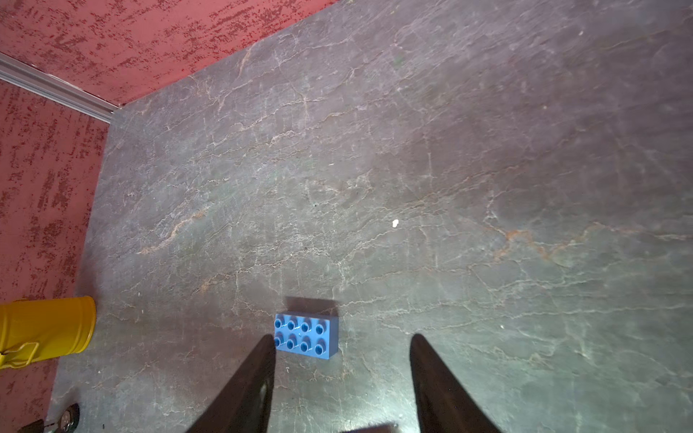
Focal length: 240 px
### Of the spot at (x=85, y=127) and the spot at (x=626, y=201), which lies nearer to the camera?
The spot at (x=626, y=201)

### Check whether the distance from the camera to the spot at (x=86, y=229) exceeds 100 centimeters. (yes/no)
No

### Let me check the distance from the spot at (x=626, y=201) to the spot at (x=173, y=297).
About 49.6 centimeters

### Which is the far one, the spot at (x=173, y=297) or the spot at (x=287, y=273)?
The spot at (x=173, y=297)

### So how far away from us is the spot at (x=107, y=229) in this picture?
About 47.4 centimeters

### The spot at (x=85, y=401) to the spot at (x=107, y=229), how far?
About 27.3 centimeters

### Please tell me the depth of the spot at (x=85, y=401) as seen from the camera.
About 40.2 centimeters

